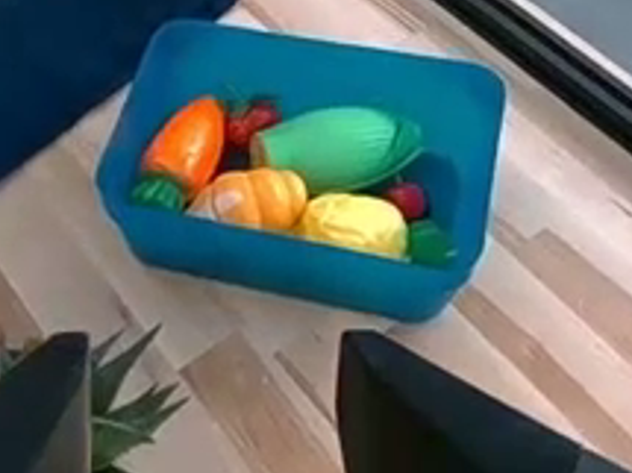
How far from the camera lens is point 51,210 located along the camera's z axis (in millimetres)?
528

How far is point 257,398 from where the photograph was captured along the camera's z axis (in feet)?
1.558

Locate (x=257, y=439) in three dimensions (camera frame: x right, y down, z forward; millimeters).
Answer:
(-30, 97, 463)

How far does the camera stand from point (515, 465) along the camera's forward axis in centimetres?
7.6

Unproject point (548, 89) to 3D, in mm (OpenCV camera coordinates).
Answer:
(130, -86, 586)

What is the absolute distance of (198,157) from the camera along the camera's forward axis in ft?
1.674

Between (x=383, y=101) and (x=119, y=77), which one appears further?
(x=119, y=77)

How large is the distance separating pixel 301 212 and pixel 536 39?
0.663 feet

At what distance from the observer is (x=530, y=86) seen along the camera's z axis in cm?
58.8

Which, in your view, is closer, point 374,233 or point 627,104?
point 374,233

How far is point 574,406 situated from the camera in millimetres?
483

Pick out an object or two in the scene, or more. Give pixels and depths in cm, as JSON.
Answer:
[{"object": "yellow lemon", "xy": [354, 221], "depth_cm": 47.3}, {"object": "orange carrot", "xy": [183, 142], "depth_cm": 51.2}]

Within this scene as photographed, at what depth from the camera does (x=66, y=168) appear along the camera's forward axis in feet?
1.783

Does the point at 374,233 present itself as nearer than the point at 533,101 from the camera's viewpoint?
Yes

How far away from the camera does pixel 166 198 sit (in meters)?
0.493

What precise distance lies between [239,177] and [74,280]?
0.108 metres

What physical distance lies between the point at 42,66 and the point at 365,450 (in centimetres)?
52.2

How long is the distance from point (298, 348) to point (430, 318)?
0.224 ft
